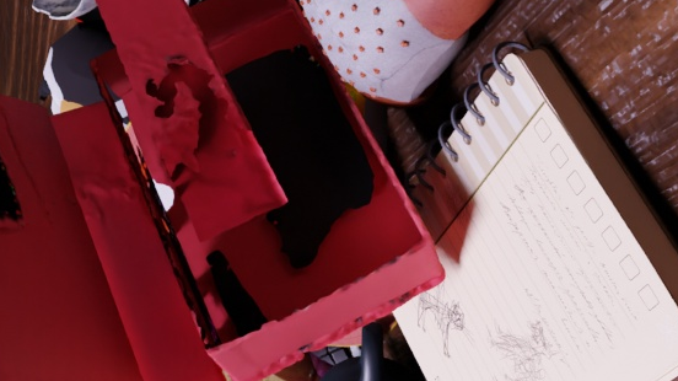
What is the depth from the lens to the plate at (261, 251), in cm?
78.9
